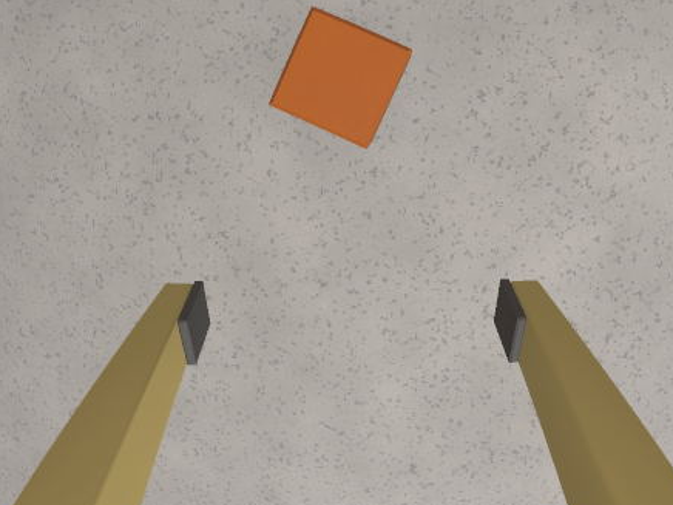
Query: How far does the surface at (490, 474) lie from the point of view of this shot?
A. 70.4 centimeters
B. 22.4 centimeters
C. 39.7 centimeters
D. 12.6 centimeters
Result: B
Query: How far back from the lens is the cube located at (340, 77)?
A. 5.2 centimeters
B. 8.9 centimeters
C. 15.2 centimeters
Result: C
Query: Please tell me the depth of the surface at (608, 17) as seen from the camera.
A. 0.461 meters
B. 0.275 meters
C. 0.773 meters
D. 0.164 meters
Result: D
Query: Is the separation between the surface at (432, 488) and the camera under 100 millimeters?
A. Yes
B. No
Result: B
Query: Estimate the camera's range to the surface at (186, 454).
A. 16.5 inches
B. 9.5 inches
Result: B
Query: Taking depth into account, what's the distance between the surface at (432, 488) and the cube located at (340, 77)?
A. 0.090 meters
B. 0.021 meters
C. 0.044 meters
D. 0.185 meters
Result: D
